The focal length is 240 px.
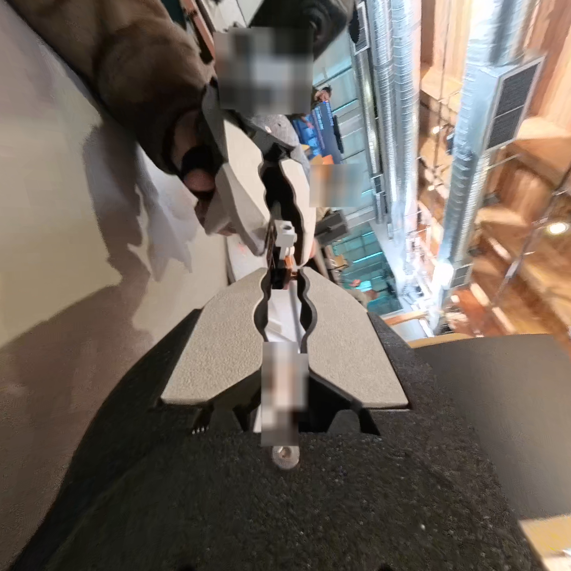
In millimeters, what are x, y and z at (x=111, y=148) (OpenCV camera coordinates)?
(-152, -119, 209)

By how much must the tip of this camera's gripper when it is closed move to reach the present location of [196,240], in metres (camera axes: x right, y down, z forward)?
(-0.106, -0.046, 0.142)

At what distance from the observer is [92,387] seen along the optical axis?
13.4cm

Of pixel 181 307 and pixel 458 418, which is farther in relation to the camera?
pixel 181 307

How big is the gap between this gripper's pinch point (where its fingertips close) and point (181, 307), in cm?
12.8

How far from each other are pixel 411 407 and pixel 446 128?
5.520 meters

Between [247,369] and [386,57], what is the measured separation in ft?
19.553

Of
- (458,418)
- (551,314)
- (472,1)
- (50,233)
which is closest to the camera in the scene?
(458,418)

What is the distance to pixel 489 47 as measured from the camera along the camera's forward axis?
1909 millimetres

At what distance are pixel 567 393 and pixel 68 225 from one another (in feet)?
2.692

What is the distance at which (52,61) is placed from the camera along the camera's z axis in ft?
0.601

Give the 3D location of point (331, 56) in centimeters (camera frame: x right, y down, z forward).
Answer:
(93.0, -463.3, 485.0)

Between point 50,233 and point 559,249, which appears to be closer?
point 50,233

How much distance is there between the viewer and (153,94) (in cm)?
20.2

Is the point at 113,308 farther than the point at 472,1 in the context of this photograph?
No

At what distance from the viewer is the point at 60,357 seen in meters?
0.125

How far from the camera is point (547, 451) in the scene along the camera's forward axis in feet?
1.362

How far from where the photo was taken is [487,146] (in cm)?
235.3

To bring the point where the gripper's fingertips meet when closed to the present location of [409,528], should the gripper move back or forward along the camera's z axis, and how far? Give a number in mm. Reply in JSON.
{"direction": "back", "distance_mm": 104}

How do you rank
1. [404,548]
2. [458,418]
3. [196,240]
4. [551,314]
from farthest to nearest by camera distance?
1. [551,314]
2. [196,240]
3. [458,418]
4. [404,548]

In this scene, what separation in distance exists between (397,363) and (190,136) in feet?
0.725

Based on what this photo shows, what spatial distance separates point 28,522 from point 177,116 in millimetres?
263

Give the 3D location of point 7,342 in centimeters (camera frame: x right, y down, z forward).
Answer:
(-12.6, 2.6, 10.9)

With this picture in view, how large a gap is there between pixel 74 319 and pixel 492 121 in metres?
3.231

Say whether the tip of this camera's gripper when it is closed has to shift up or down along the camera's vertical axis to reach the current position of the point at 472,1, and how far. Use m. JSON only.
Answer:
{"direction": "up", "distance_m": 3.385}

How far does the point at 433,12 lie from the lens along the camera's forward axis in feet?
11.622

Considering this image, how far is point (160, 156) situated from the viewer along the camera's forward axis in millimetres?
221
